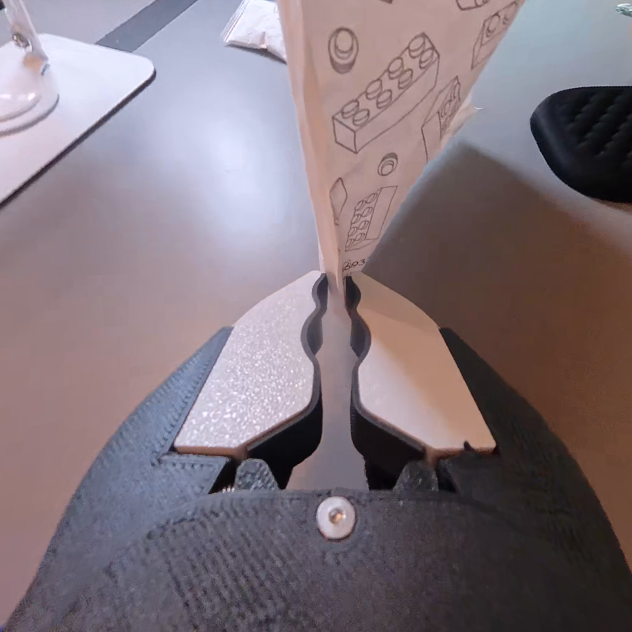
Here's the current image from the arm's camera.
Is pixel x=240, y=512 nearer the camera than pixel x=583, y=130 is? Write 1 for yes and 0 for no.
1
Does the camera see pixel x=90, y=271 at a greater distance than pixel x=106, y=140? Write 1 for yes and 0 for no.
0
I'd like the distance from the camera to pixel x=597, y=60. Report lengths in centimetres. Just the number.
30.6
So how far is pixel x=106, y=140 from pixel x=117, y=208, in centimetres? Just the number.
8.3
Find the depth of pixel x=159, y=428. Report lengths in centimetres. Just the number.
7.1
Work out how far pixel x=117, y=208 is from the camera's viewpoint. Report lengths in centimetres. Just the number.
24.1
